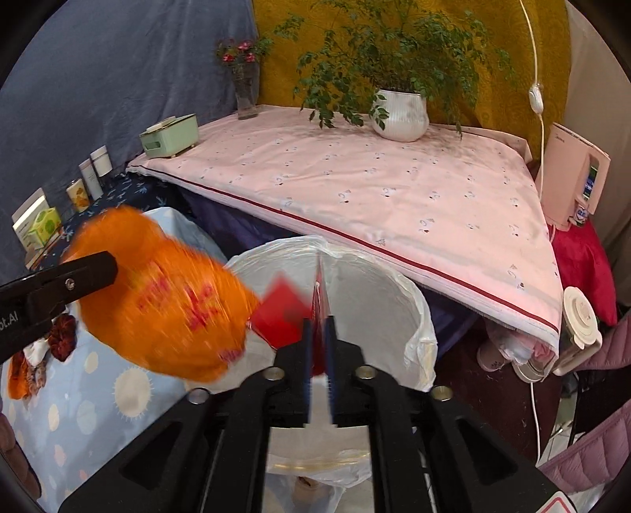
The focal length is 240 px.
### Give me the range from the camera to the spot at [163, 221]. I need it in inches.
Estimated at 16.9 in.

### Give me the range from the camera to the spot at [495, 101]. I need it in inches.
Estimated at 18.1 in.

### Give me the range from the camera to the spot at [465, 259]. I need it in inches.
Estimated at 9.6 in.

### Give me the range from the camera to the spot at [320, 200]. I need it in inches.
Estimated at 13.6 in.

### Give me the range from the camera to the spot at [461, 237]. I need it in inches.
Estimated at 10.8 in.

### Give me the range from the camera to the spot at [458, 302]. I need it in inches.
Estimated at 9.6 in.

